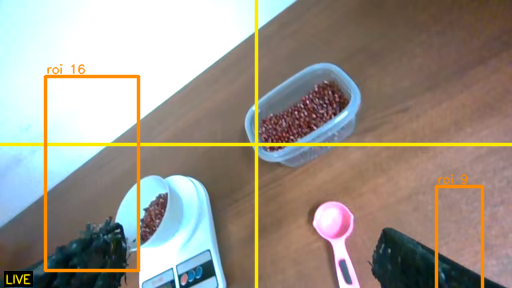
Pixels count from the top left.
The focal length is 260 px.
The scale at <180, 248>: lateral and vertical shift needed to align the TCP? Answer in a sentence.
Move the gripper 4.6 in left and 9.8 in down.
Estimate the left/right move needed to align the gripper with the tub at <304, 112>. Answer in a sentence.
It comes to 3.0 in right.
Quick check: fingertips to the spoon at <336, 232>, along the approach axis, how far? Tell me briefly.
6.7 in ahead.
